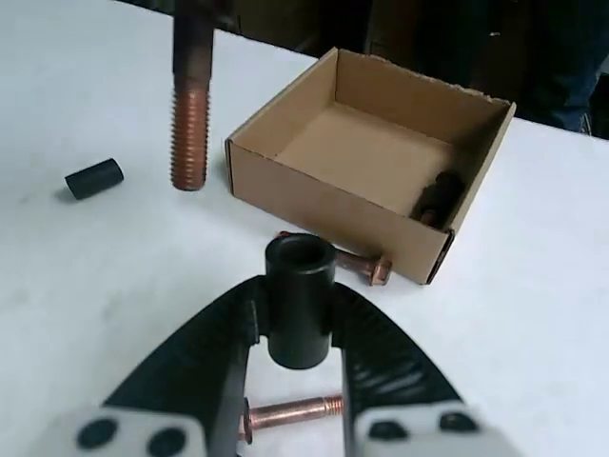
**What width must the gripper clear to close on the loose sleeve?**
0.018 m

**how far is it the cardboard box located at x=314, y=205 to the spare bolt located at x=352, y=262
A. 0.029 m
B. 0.020 m
C. 0.043 m**
C.

